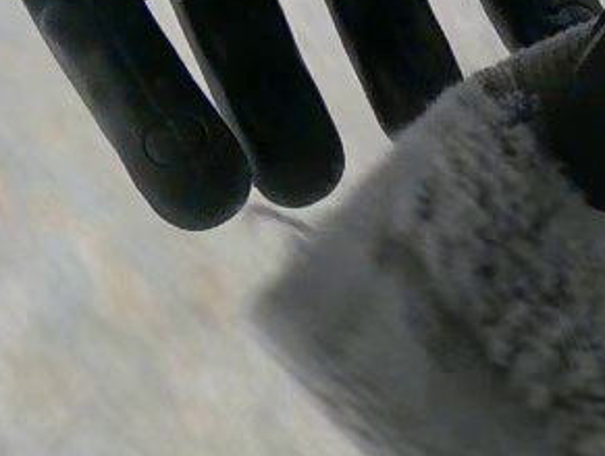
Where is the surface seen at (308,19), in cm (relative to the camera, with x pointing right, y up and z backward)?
(0.7, 18.6, -73.4)

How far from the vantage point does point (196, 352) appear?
0.667m

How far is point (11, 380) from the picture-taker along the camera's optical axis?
65.6cm

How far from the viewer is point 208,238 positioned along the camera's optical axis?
682mm

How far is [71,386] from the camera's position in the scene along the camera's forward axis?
2.157 feet

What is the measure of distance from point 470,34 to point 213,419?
399 mm

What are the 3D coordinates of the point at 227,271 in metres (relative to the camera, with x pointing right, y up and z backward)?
(-0.058, -0.035, -0.680)

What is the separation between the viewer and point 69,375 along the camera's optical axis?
659 mm

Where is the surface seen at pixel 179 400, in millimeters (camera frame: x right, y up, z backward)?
(-93, -134, -661)

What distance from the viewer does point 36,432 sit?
651 millimetres

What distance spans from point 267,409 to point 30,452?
0.176 meters

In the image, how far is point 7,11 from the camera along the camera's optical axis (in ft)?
2.291

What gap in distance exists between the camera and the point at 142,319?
2.194 feet

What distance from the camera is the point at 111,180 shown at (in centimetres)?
68.3
